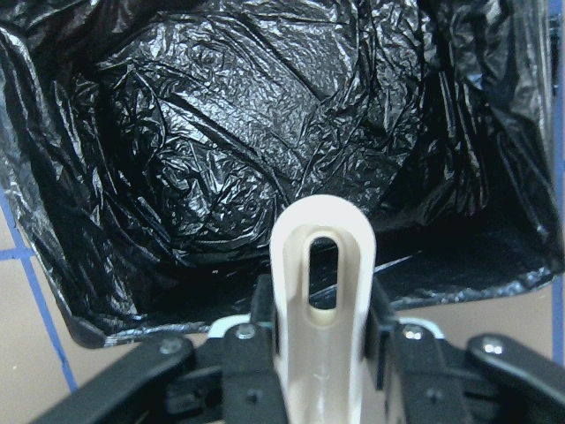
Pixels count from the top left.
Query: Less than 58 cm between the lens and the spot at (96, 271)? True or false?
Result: True
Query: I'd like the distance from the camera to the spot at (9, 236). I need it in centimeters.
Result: The depth is 37.1 cm.
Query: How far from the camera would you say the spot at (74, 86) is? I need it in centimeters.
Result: Depth: 29.9 cm.
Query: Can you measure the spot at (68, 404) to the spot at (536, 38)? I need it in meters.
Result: approx 0.264 m
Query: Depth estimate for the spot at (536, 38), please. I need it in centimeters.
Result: Close to 22.1 cm.
